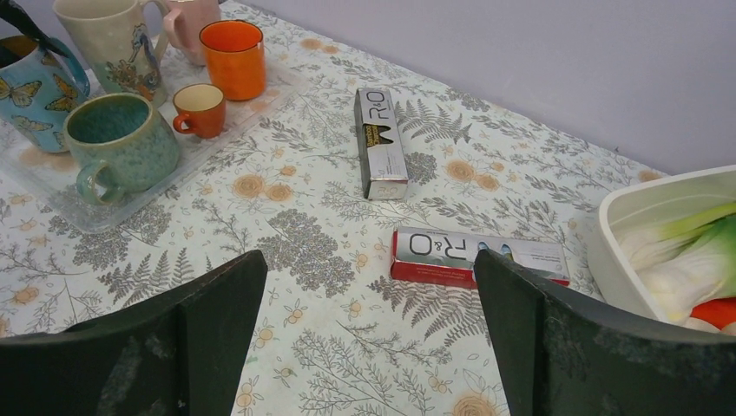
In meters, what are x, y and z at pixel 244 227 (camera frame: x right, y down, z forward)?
(-0.151, 0.018, 0.446)

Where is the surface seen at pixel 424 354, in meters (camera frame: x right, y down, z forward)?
(0.053, 0.143, 0.374)

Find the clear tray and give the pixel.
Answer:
[52, 204]

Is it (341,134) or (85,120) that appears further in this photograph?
(341,134)

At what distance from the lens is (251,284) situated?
0.438 ft

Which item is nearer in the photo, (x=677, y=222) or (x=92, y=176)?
(x=92, y=176)

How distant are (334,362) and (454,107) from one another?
0.443 m

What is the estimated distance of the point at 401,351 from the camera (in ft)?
1.228

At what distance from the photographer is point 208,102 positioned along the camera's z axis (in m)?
0.492

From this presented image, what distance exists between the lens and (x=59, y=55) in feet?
1.417

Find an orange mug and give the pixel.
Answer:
(232,56)

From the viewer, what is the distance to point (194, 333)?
91 mm

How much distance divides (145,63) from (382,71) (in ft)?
1.202

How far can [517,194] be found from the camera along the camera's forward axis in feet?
1.686

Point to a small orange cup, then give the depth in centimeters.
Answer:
(200, 108), 48.3 centimeters

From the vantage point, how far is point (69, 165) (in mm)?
481

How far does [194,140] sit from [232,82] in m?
0.104

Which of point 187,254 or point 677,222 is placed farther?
point 677,222

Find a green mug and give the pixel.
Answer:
[117,143]

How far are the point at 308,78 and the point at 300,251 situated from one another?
1.115 ft

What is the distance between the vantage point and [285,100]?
0.595 m
